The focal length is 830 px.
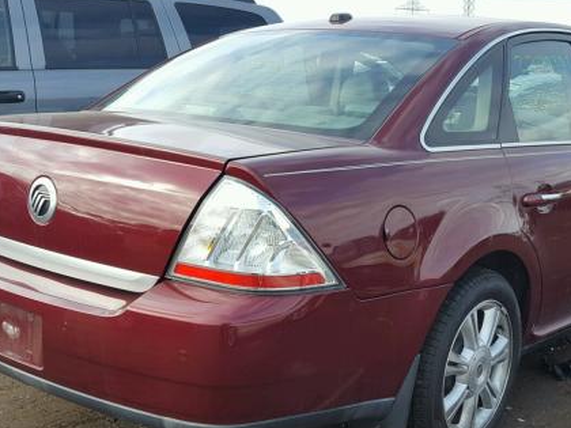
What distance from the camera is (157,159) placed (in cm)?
236

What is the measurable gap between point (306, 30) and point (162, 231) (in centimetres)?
155

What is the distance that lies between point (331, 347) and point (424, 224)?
535mm

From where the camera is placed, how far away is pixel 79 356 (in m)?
2.38

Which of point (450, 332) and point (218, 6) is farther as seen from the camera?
point (218, 6)

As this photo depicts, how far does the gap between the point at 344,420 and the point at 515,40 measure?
178 centimetres

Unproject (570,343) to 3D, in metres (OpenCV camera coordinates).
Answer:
(1.55, 0.70, 4.41)

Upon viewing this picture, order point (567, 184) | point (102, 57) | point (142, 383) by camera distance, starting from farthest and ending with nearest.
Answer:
point (102, 57) > point (567, 184) > point (142, 383)

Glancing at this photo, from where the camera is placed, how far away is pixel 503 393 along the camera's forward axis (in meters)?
3.17

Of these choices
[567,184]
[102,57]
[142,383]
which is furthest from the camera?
[102,57]

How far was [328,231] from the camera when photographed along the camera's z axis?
2.31 meters

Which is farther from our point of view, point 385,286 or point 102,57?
point 102,57

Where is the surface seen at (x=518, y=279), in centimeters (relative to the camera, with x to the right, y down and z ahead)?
(92, 26, 322)

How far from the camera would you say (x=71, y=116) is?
2.98 meters

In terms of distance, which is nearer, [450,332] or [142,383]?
[142,383]

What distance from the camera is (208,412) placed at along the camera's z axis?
7.30ft

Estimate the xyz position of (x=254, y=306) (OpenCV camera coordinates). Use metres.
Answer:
(-0.08, 0.24, 2.19)

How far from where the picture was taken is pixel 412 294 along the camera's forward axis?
2537 mm

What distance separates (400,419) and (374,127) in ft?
3.17

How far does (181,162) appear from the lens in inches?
91.5

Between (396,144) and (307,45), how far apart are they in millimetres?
868

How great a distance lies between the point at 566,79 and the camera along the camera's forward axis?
368 centimetres

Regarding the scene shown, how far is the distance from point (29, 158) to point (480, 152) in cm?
153
